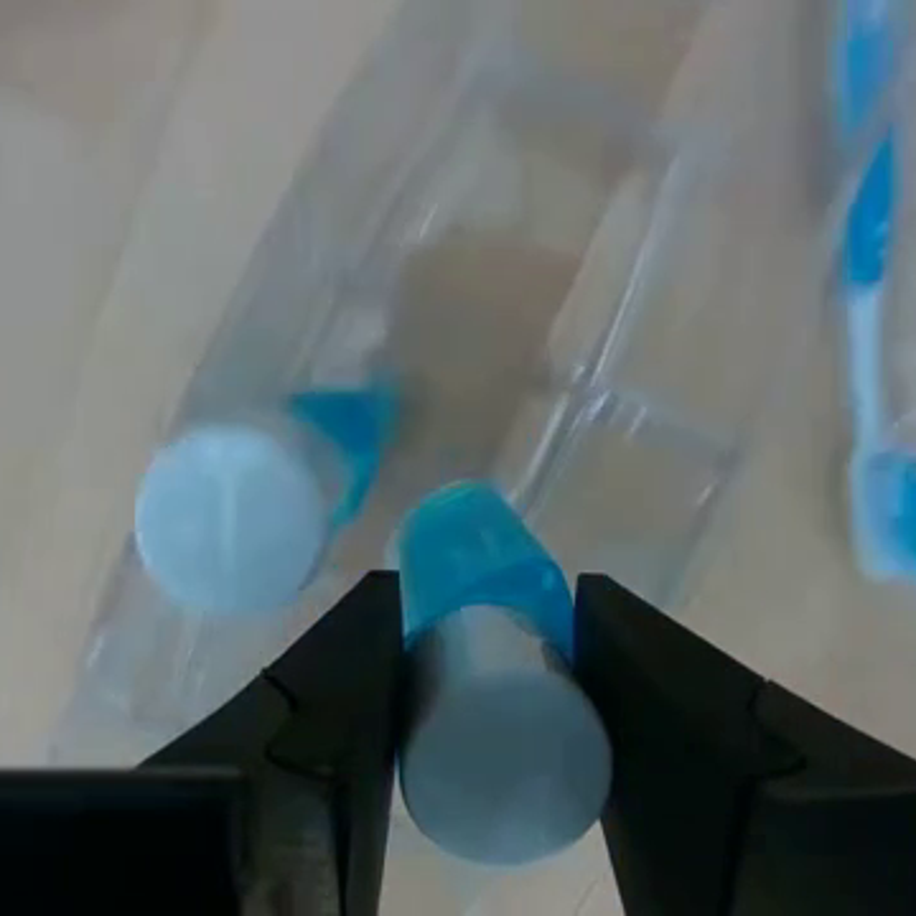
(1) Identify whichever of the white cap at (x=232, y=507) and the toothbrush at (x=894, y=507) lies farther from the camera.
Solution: the toothbrush
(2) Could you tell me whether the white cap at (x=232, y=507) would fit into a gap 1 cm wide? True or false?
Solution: false
